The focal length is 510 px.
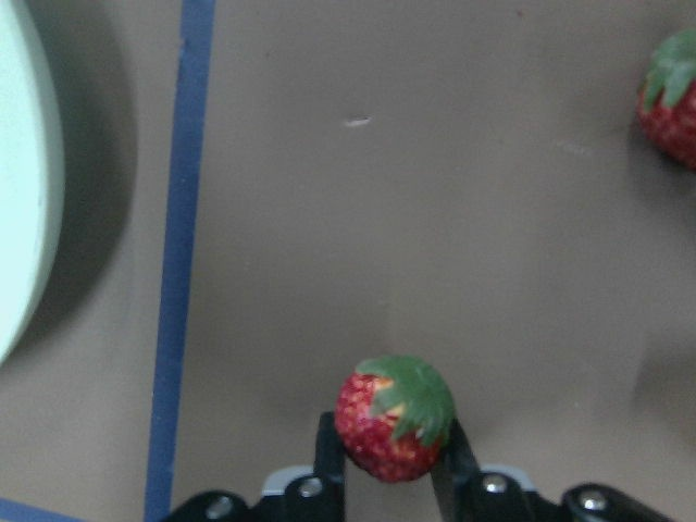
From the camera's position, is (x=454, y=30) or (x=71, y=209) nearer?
(x=454, y=30)

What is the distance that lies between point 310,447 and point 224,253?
0.068 meters

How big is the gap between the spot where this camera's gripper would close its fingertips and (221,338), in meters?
0.063

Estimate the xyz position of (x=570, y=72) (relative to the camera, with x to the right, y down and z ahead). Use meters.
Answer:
(0.058, -0.050, 0.132)

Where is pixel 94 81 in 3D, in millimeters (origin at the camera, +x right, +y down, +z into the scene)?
(-77, -55, 152)

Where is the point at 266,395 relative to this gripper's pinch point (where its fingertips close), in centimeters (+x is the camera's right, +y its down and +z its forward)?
(-3.9, -1.5, 0.1)

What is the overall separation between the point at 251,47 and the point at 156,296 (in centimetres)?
8.2

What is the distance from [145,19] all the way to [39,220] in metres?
0.065

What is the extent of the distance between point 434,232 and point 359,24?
61mm

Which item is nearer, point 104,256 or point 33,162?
point 33,162

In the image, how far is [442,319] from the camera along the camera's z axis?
149mm

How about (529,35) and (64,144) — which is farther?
(64,144)

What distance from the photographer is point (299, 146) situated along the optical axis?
0.147 meters

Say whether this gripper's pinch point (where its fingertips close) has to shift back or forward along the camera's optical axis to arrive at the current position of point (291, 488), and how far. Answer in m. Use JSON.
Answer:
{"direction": "back", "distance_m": 0.047}

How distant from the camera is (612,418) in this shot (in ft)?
0.478

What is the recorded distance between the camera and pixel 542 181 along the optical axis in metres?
0.138

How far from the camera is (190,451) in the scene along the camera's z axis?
16.9cm

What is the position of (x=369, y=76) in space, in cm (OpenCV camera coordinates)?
(0.6, -5.2, 14.1)

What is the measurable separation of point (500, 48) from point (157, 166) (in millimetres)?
105

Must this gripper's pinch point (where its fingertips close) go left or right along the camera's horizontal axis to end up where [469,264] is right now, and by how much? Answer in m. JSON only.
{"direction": "right", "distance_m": 0.022}

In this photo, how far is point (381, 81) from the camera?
140 millimetres

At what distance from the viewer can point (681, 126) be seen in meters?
0.112

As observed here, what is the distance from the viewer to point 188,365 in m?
0.164

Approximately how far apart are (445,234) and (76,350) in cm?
12.7

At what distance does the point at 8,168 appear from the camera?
0.149 metres
